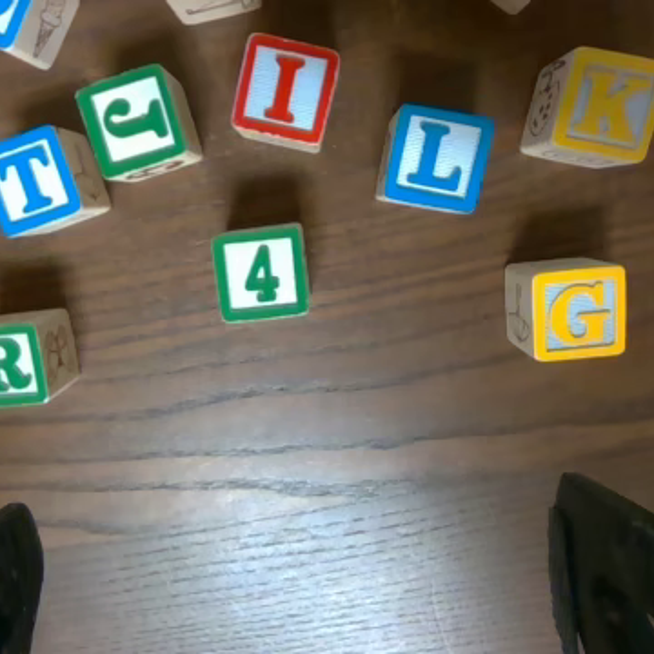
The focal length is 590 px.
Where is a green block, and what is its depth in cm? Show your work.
Pixel: (260, 262)
Edges: (216, 280), (306, 268)
Size in the image = sqrt((306 - 216)^2 + (280 - 268)^2) = 91 px
Physical size ≈ 3.1 cm
Depth = focal length * physical size / size in the image = 590 * 3.1 / 91 = 20.1 cm
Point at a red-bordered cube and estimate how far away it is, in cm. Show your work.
Pixel: (289, 75)
Edges: (274, 142), (296, 42)
Size in the image = sqrt((296 - 274)^2 + (142 - 42)^2) = 102 px
Physical size ≈ 3.1 cm
Depth = focal length * physical size / size in the image = 590 * 3.1 / 102 = 17.9 cm
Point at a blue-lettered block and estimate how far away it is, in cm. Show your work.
Pixel: (438, 146)
Edges: (386, 149), (484, 168)
Size in the image = sqrt((484 - 386)^2 + (168 - 149)^2) = 100 px
Physical size ≈ 3.2 cm
Depth = focal length * physical size / size in the image = 590 * 3.2 / 100 = 18.9 cm
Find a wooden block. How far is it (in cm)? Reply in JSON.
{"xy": [600, 91], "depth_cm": 17.9}
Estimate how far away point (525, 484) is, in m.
0.239
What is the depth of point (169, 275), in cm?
23.1
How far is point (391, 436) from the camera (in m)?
0.238
